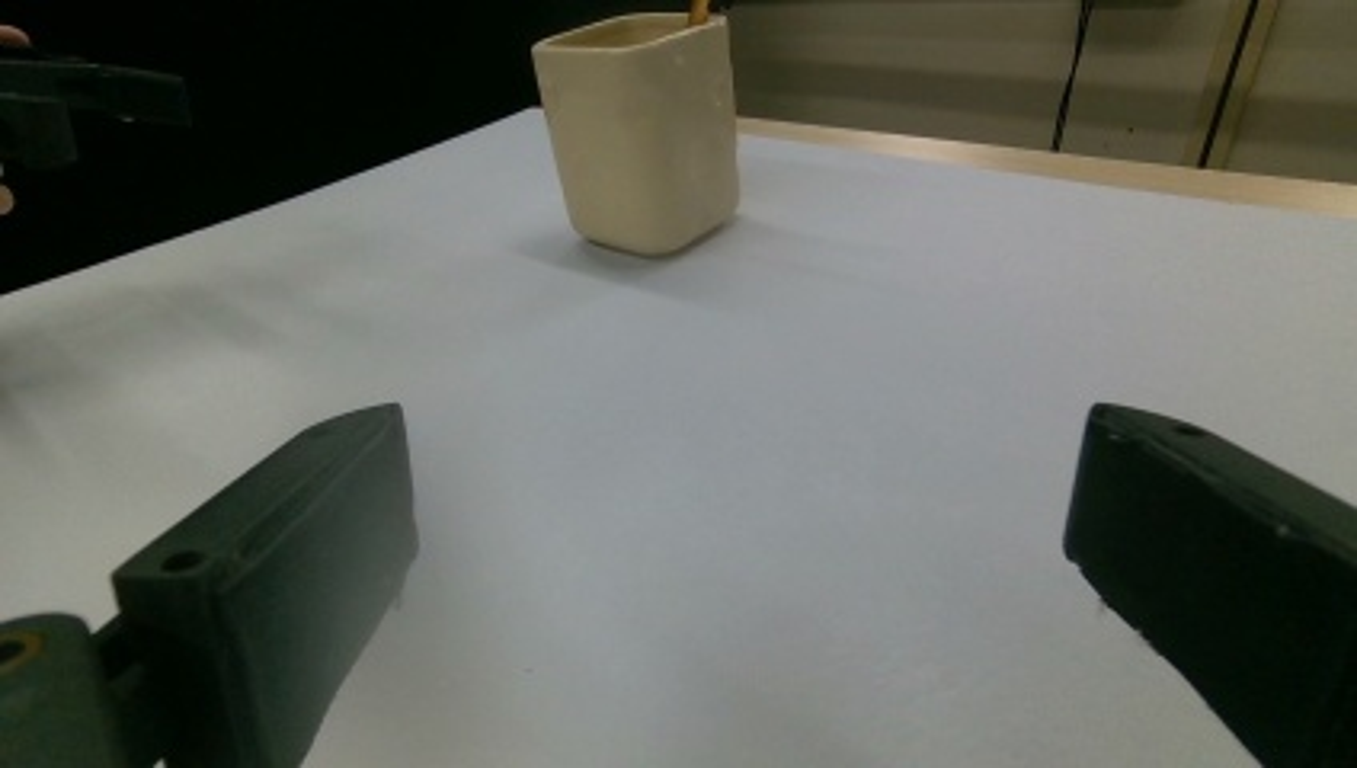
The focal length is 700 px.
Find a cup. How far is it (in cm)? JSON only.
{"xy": [635, 72], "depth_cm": 32.3}
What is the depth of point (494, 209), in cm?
48.6
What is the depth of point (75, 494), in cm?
27.9
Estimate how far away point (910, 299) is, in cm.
31.9
